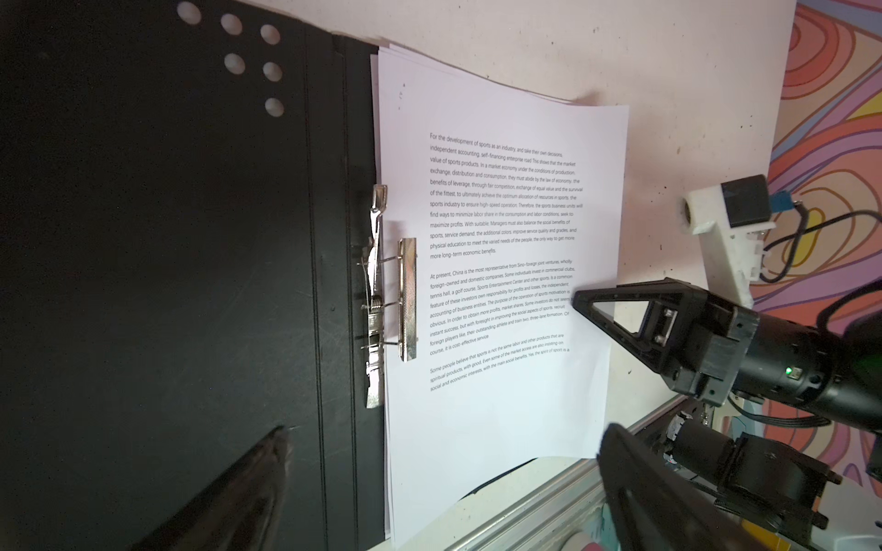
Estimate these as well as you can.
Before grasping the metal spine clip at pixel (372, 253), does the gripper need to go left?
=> Yes.
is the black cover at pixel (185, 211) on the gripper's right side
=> No.
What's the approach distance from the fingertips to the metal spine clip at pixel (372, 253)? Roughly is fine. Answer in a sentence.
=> For the fingertips to be even with the metal spine clip at pixel (372, 253), the arm must advance 0.11 m.
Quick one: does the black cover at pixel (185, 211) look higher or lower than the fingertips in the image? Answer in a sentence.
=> The black cover at pixel (185, 211) is higher in the image.
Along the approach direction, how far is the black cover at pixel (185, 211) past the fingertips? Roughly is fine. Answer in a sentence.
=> Counting only the direction the gripper points, the black cover at pixel (185, 211) is ahead of the jaw tips by 0.08 m.
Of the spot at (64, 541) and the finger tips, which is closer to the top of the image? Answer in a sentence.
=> The finger tips are closer to the top edge than the spot at (64, 541).
